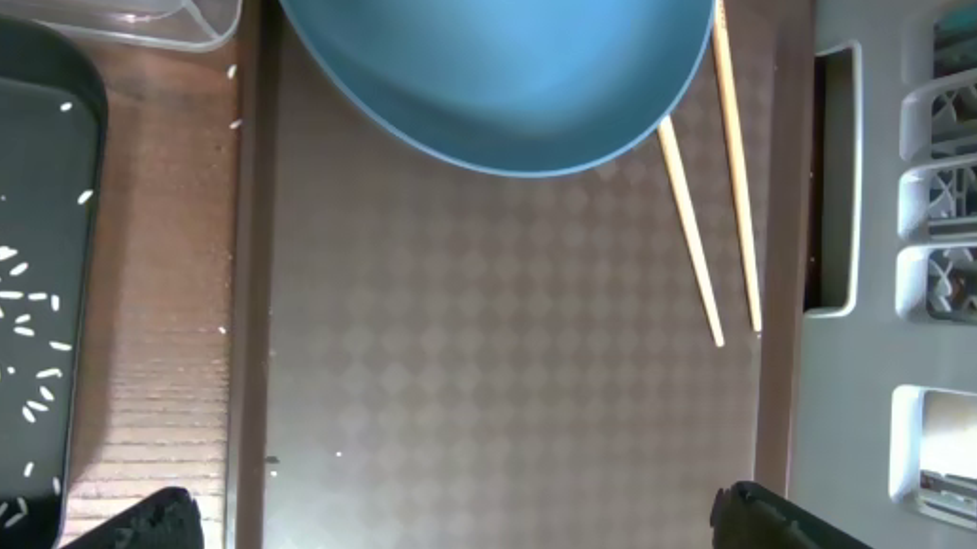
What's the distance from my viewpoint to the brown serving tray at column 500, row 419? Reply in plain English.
The camera is 11.7in from the brown serving tray at column 500, row 419.
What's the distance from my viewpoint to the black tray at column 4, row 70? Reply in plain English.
The camera is 8.7in from the black tray at column 4, row 70.
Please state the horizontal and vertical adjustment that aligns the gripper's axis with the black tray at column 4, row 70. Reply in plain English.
Translate 6.4in left and 2.0in up.
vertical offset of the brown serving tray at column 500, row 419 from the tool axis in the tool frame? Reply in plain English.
The TCP, moving up or down in the gripper's own frame to center on the brown serving tray at column 500, row 419, needs to go 4.3in down.
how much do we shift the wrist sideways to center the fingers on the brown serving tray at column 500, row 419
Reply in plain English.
Something like 0.9in right.
